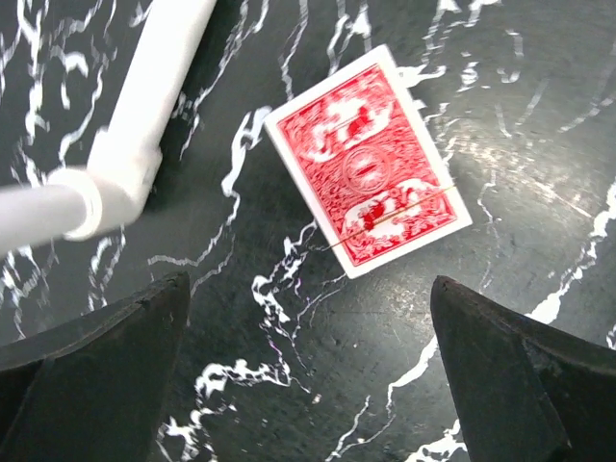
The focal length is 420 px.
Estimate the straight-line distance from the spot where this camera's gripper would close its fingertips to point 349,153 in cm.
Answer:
7.4

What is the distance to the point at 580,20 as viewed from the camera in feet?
0.583

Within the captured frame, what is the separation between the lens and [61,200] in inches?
7.07

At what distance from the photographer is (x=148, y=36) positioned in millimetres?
203

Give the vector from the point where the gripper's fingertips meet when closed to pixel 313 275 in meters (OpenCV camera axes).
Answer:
(0.003, 0.006, 0.083)

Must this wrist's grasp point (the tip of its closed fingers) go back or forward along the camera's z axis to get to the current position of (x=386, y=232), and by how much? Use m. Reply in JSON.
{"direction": "forward", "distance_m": 0.050}

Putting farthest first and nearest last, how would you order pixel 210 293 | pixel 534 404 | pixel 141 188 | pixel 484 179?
1. pixel 210 293
2. pixel 141 188
3. pixel 484 179
4. pixel 534 404

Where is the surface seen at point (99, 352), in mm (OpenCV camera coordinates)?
(-45, 26, 89)

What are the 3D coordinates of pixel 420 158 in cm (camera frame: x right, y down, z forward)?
(5.1, -3.3, 18.8)

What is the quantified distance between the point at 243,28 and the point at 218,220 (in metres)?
0.102

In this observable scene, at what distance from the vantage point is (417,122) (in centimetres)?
18.6

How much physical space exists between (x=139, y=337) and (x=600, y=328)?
0.708 ft

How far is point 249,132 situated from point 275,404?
0.165 m

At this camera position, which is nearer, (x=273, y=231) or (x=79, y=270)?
(x=273, y=231)

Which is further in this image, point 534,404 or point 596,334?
point 596,334

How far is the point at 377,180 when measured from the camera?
7.67 inches

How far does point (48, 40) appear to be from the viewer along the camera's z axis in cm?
23.5

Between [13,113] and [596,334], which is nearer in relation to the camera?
[596,334]

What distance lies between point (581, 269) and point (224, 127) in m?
0.196

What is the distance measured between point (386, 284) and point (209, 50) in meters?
0.154

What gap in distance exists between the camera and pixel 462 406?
0.388 feet

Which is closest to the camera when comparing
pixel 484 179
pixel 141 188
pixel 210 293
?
pixel 484 179

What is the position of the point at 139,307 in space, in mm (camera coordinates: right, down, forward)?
(-44, 20, 109)

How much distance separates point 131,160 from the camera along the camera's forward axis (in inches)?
8.40

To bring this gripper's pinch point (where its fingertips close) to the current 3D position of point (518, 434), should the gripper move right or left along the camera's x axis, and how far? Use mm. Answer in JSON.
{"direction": "right", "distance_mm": 44}

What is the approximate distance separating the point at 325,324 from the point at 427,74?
14.2 cm

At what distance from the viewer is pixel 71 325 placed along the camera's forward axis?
0.319 feet
